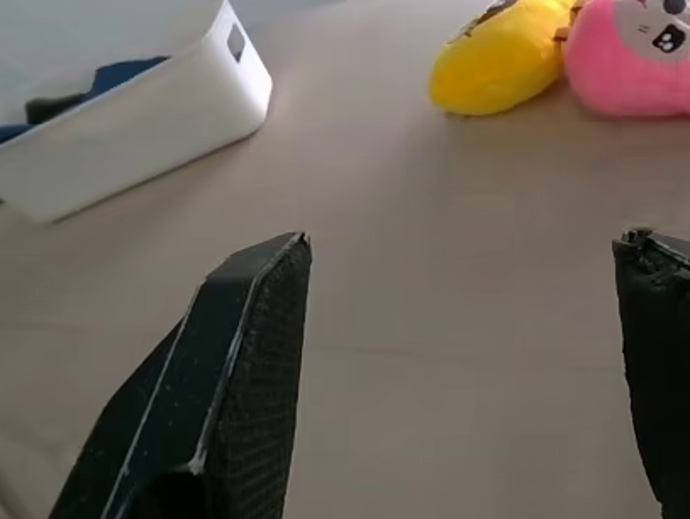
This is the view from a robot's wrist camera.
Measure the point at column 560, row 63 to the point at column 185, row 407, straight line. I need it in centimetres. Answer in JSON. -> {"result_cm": 30.6}
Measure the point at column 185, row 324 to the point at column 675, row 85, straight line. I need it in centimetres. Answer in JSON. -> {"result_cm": 25.8}
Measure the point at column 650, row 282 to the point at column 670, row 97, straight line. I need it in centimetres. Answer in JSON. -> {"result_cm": 22.2}
